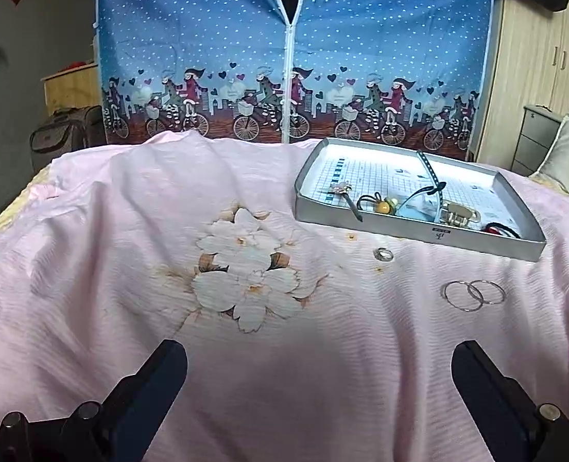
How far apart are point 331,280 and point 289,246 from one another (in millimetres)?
64

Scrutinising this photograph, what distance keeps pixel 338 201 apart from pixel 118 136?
1.09 metres

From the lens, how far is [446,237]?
347 mm

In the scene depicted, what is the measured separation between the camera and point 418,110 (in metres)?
1.03

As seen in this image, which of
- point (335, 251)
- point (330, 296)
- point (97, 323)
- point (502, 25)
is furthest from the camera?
point (502, 25)

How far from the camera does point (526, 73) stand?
3.087 feet

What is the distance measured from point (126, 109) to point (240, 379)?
1206 mm

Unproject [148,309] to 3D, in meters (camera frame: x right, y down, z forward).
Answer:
(-0.110, 0.060, 0.231)

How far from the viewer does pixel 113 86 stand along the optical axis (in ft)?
3.37

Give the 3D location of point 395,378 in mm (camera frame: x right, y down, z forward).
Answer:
(75, 101, 191)

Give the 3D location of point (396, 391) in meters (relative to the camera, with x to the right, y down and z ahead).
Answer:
(0.073, 0.107, 0.181)

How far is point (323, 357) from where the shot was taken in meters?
0.22

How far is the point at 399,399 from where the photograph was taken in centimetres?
17.5

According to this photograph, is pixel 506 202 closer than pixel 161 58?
Yes

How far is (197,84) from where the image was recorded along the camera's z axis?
101.6 cm

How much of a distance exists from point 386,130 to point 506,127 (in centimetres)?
60.6

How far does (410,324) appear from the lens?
0.822ft

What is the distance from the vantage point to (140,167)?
1.495 ft

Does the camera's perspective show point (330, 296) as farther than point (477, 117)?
No

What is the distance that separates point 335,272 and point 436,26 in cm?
105.6

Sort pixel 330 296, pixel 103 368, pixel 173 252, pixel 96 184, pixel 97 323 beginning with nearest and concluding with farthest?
pixel 103 368, pixel 97 323, pixel 330 296, pixel 173 252, pixel 96 184

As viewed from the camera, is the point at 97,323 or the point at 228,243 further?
the point at 228,243

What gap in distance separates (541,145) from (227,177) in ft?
4.18
